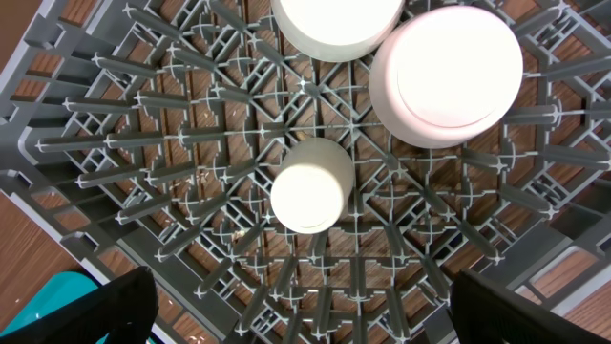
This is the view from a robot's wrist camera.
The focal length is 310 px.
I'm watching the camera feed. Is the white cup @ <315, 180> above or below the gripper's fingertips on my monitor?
above

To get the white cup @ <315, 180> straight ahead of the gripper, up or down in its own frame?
down

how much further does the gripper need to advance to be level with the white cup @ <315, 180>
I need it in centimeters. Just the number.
13.8

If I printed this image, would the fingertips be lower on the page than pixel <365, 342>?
no

